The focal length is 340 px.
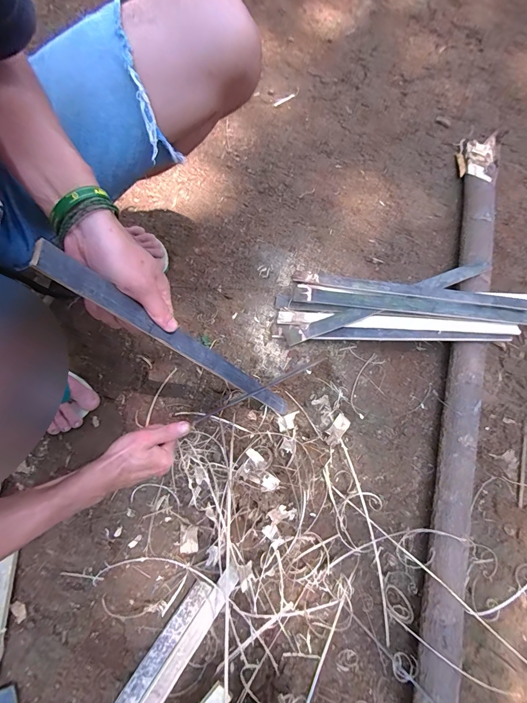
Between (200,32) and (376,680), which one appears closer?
(200,32)

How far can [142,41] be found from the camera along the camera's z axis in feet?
1.128

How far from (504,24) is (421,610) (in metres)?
1.475

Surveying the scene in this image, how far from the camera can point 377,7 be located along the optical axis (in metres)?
0.970

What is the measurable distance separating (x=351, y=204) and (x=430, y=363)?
15.34 inches

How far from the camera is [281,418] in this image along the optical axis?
595 millimetres

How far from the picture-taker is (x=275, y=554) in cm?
54.9

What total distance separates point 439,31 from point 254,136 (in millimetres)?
666

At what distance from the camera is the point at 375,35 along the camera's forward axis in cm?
94.2

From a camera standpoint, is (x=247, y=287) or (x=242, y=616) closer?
(x=242, y=616)

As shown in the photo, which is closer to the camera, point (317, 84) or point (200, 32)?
point (200, 32)

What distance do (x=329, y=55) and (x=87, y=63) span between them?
0.831 metres

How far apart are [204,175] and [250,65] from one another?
1.405 ft

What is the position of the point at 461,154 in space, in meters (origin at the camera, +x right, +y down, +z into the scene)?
(0.473, -0.472, 0.808)

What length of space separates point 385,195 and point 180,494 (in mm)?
749

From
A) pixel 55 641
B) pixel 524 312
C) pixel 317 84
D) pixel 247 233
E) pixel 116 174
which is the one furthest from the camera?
pixel 317 84

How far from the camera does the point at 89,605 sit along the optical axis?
0.528 meters

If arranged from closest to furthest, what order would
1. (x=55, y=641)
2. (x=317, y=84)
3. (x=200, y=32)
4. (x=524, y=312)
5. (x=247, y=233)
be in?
(x=200, y=32) < (x=55, y=641) < (x=524, y=312) < (x=247, y=233) < (x=317, y=84)

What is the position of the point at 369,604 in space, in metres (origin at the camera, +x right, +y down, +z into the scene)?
(0.167, 0.399, 0.539)

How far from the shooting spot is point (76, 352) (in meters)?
0.624

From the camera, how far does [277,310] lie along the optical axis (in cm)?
66.2

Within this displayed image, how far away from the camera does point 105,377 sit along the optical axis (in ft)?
2.026

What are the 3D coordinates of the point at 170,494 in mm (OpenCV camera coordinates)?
(-153, 236, 566)
